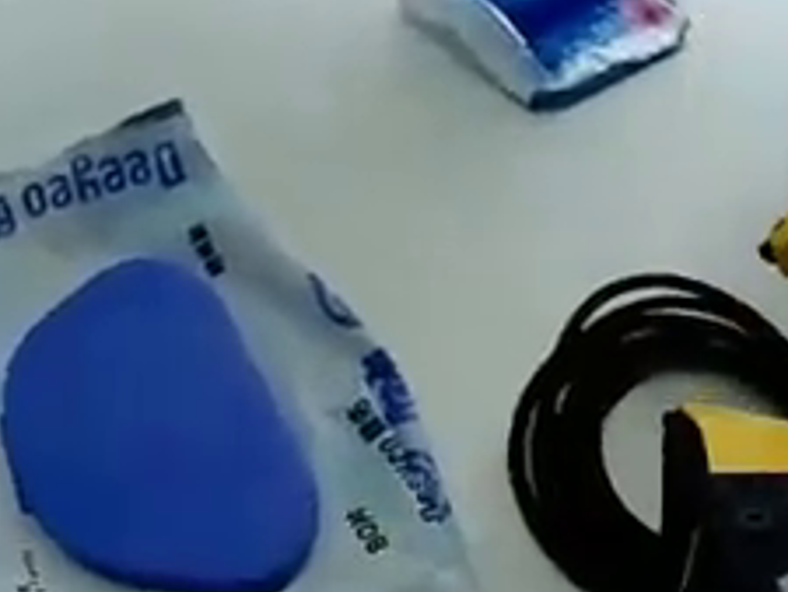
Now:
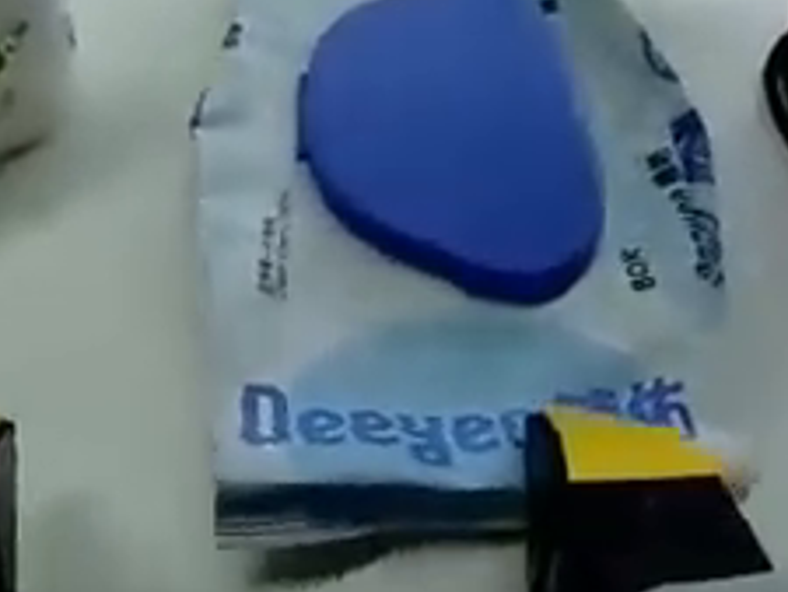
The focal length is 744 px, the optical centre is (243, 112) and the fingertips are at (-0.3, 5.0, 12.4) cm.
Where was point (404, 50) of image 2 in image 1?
[90, 366]
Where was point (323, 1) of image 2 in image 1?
[0, 326]
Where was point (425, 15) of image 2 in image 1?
[101, 318]
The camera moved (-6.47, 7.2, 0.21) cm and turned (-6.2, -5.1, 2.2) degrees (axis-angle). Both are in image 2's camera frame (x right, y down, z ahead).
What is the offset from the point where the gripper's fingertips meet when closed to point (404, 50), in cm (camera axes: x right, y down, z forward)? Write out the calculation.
Same point in image 1: (90, 366)
Lens distortion: significant, but it mostly cancels in the depth
Without the rotation = (90, 366) rotated by (6.2, 5.1, -2.2) degrees = (169, 280)
Disparity in x = 169 - 404 = -235 px
Pixels from centre = 169 - 243 = -74 px
Depth = (focal length * move right - pixels from centre * move ahead) / disparity = (744 * (-6.47) - (-74) * 0.21) / (-235) = (-4813.68 - (-15.54)) / (-235) = -4798.14 / (-235) = 20.4 cm
Right of the camera = (x - centre x) * depth / focal length = (404 - 243) * 20.4 / 744 = 4.4 cm
Down from the camera = (y - centre y) * depth / focal length = (50 - 112) * 20.4 / 744 = -1.7 cm
Offset = (right, down, depth) - fingertips = (4.4, -1.7, 20.4) - (-0.3, 5.0, 12.4) = (4.7, -6.7, 8.0) cm
Would the fingertips close on that exact spot? no
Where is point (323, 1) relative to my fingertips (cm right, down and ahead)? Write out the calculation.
Same point in image 1: (0, 326)
Lens distortion: significant, but it mostly cancels in the depth
Without the rotation = (0, 326) rotated by (6.2, 5.1, -2.2) degrees = (83, 245)
Disparity in y = 245 - 1 = 244 px
Pixels from centre = 245 - 112 = 133 px
Depth = (focal length * move down - pixels from centre * move ahead) / disparity = (744 * 7.2 - 133 * 0.21) / 244 = (5356.8 - 27.93) / 244 = 5328.87 / 244 = 21.8 cm
Right of the camera = (x - centre x) * depth / focal length = (323 - 243) * 21.8 / 744 = 2.3 cm
Down from the camera = (y - centre y) * depth / focal length = (1 - 112) * 21.8 / 744 = -3.3 cm
Offset = (right, down, depth) - fingertips = (2.3, -3.3, 21.8) - (-0.3, 5.0, 12.4) = (2.6, -8.3, 9.4) cm
Would the fingertips close on that exact spot? no
